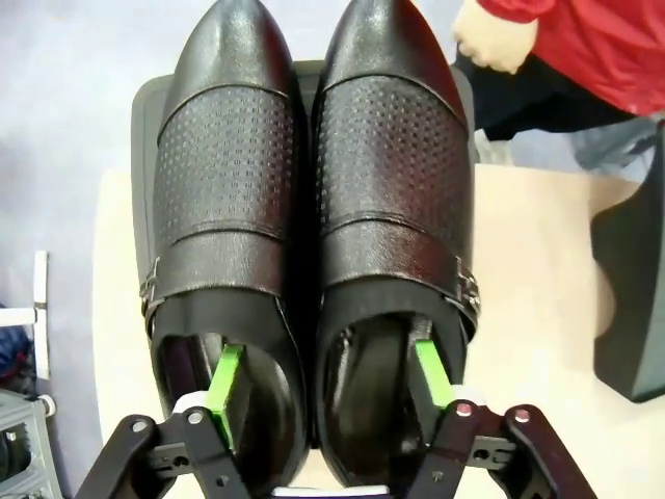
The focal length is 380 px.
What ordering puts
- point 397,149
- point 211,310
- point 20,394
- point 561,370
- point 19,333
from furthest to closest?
point 19,333, point 20,394, point 561,370, point 397,149, point 211,310

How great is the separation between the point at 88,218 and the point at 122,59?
706 mm

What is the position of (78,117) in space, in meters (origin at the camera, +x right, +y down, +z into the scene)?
(-1.075, -0.581, 1.268)

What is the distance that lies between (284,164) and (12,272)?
5.601 ft

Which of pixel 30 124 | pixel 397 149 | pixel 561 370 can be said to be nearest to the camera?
pixel 397 149

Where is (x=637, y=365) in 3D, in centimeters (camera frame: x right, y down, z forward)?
(27.1, 9.8, 24.5)

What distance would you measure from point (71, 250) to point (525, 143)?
5.801 feet

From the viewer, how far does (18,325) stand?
3.680ft

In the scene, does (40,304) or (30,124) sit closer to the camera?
(40,304)

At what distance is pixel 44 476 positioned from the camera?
950 mm

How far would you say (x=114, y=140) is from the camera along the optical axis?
4.140 feet

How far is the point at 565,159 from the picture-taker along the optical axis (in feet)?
4.065

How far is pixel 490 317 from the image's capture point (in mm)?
310

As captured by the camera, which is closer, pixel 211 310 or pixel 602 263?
pixel 211 310

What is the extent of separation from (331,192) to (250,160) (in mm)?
35

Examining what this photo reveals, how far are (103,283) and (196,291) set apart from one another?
0.248m

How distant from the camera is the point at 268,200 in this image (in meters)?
0.143

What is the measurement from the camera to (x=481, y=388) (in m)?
0.303

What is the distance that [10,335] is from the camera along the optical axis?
108.9 cm

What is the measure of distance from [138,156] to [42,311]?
1425 mm

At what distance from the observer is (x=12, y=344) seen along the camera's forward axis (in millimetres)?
1090

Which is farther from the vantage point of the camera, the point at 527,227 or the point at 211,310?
the point at 527,227

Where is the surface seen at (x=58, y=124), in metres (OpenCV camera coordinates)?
(-1.191, -0.571, 1.265)
